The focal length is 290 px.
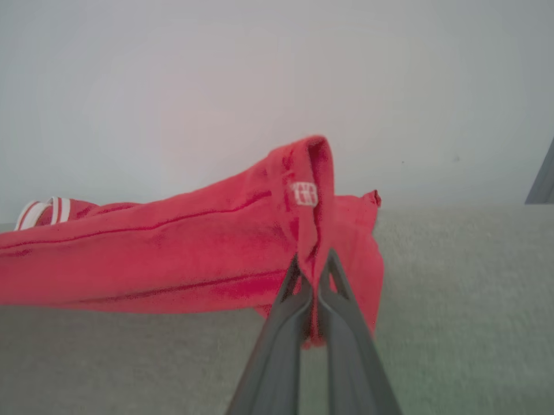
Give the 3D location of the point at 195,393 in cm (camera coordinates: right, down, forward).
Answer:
(-5.0, 11.4, 17.7)

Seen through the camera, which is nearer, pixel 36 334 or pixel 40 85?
pixel 36 334

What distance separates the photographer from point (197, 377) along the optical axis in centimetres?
18.4

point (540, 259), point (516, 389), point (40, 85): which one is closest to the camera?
point (516, 389)

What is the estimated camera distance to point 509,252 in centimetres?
19.3

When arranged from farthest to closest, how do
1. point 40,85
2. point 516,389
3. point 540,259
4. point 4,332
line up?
point 40,85, point 4,332, point 540,259, point 516,389

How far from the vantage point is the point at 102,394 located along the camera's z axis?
0.192m

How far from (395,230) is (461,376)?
0.118 metres

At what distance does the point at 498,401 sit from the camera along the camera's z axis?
0.433 feet

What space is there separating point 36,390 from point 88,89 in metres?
0.352

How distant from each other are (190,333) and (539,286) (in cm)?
24.4

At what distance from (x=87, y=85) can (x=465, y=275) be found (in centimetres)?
48.2

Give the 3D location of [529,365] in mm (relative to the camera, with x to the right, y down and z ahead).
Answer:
(139, 88, 138)

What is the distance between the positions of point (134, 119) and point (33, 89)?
0.451ft

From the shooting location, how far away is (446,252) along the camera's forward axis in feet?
0.678

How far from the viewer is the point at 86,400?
0.630 ft

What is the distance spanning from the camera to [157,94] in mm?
388

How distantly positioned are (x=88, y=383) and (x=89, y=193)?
40.6 centimetres

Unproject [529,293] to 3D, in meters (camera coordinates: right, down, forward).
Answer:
(0.167, 0.057, 0.167)

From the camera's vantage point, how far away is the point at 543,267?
178mm

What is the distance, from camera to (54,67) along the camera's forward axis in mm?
381

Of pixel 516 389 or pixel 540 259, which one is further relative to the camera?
pixel 540 259
